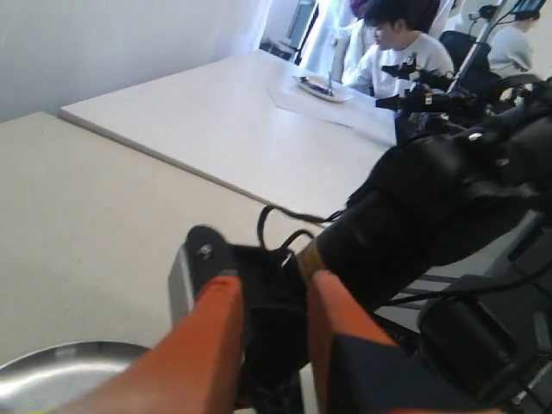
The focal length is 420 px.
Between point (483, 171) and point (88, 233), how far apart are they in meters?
0.495

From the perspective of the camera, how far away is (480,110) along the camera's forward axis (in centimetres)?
128.5

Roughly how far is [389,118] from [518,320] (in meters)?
1.552

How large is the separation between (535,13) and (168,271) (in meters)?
1.453

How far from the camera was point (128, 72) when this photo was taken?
1.083m

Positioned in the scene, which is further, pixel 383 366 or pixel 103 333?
pixel 103 333

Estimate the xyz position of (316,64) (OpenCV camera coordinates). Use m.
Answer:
(0.280, -0.819, 2.822)

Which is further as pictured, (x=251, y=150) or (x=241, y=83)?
(x=241, y=83)

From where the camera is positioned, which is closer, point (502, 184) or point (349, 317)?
point (349, 317)

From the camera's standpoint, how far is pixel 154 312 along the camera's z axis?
1.622ft

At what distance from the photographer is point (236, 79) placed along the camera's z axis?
5.023ft

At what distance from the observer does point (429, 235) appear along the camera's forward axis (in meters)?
0.247

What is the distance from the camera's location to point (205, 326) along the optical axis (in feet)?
0.279

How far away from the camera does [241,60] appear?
184.1 cm

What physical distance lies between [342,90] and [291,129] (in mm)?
794

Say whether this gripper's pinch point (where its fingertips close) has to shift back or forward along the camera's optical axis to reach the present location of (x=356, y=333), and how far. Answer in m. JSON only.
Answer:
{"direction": "back", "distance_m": 0.036}

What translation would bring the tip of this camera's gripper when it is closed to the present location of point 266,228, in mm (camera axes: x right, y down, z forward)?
(-15, 38, 617)

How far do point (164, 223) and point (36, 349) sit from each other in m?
0.267

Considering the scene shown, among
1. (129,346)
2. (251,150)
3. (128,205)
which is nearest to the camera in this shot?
(129,346)

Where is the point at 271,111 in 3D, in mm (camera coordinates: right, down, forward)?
(-11, -240, 1337)

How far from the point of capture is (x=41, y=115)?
0.811 meters

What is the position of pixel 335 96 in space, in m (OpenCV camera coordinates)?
(0.257, -0.385, 1.787)

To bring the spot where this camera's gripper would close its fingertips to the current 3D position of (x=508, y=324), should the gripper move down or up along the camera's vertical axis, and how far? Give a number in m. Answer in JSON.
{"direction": "down", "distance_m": 0.087}

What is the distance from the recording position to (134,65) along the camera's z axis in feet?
3.596

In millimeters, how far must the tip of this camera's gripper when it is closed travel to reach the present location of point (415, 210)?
157

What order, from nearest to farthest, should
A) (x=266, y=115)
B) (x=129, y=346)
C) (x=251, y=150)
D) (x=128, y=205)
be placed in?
(x=129, y=346)
(x=128, y=205)
(x=251, y=150)
(x=266, y=115)

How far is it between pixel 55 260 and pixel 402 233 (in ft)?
1.401
